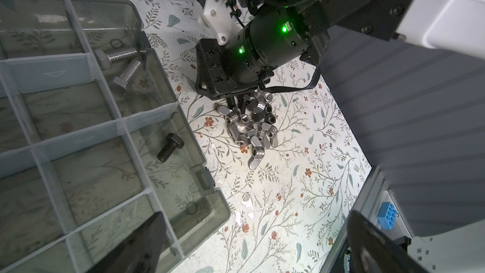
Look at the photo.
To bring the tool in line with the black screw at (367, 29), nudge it right.
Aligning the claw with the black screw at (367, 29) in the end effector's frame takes 8.3 cm right and 8.1 cm up.
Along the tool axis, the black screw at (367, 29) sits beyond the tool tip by 8.4 cm.
